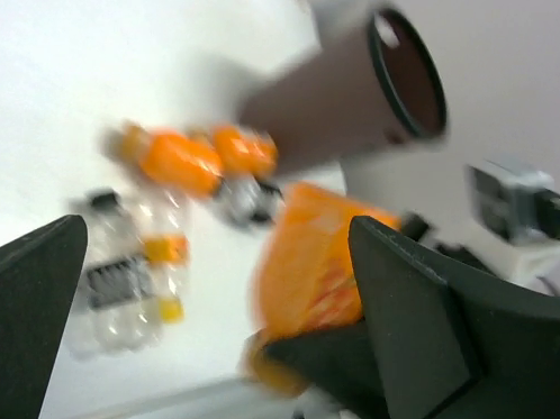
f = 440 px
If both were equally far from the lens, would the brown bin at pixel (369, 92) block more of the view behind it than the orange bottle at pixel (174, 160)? yes
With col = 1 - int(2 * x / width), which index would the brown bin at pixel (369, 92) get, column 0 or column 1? column 0
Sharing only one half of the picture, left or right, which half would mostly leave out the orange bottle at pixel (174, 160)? right
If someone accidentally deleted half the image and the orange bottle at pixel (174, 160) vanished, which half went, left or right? left
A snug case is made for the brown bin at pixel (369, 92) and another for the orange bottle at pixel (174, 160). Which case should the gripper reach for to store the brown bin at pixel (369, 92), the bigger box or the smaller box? the bigger box
